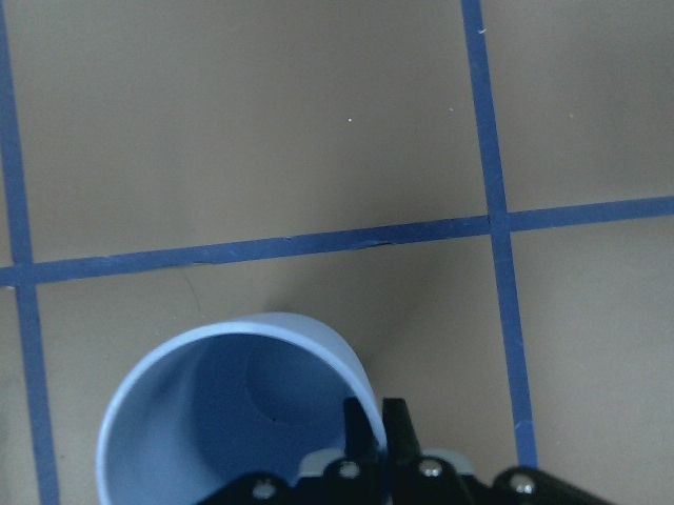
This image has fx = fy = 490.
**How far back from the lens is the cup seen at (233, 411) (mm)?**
222 millimetres.

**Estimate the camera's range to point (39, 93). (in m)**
0.237 metres.

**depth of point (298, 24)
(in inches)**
9.5 inches.

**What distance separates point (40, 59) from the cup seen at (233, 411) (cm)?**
19.3 centimetres.

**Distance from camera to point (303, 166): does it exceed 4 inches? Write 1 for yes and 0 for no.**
1

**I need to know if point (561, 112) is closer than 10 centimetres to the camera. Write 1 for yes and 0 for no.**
0

